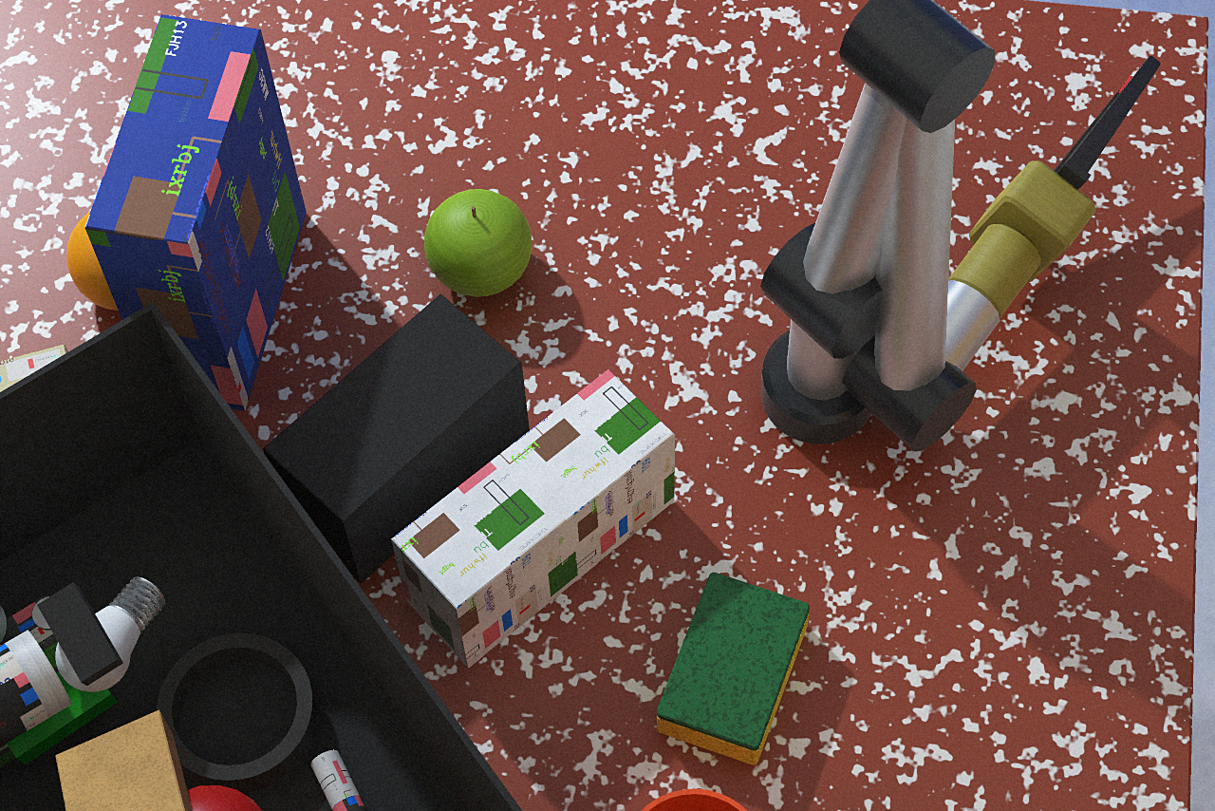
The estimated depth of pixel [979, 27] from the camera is 1.71 metres.
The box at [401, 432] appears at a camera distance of 1.46 metres.
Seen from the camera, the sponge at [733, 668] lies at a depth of 1.45 metres.
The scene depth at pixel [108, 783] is 1.31 metres.
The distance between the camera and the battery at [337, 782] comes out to 1.43 metres.
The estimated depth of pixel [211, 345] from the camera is 1.50 metres.
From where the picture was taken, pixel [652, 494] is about 1.50 metres away.
